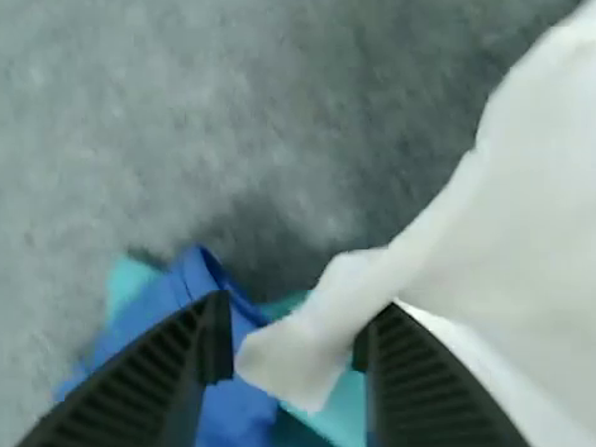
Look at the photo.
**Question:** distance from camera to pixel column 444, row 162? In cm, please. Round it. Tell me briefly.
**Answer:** 23 centimetres.

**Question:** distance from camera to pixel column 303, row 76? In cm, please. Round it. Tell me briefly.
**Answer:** 24 centimetres.

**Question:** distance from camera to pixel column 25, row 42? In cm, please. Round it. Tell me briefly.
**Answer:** 28 centimetres.

